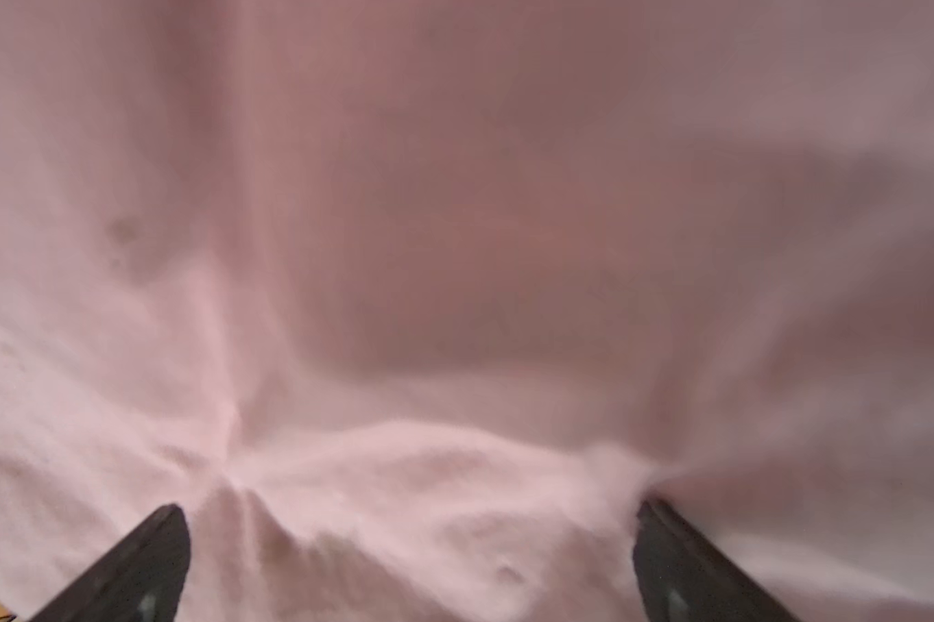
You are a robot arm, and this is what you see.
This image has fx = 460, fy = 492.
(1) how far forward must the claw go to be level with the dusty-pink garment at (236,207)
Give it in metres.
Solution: About 0.032 metres along the axis.
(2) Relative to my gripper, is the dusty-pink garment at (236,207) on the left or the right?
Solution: Left, I think.
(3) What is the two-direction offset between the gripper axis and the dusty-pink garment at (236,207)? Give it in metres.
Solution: It's 0.036 metres to the left and 0.055 metres up.
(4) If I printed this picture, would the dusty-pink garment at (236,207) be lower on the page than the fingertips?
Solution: No.
